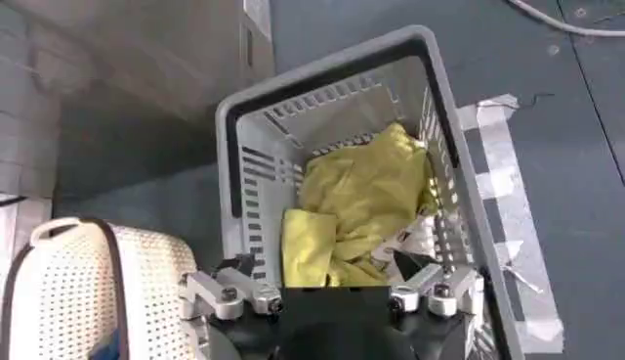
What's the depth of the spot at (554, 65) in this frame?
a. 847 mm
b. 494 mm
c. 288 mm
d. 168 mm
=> b. 494 mm
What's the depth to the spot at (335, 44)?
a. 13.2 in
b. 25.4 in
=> b. 25.4 in
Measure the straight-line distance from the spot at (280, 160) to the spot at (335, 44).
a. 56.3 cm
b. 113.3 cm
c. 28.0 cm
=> c. 28.0 cm
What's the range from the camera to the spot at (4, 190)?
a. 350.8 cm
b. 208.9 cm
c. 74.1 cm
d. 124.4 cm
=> c. 74.1 cm
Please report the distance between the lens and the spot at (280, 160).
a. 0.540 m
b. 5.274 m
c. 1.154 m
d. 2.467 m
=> a. 0.540 m
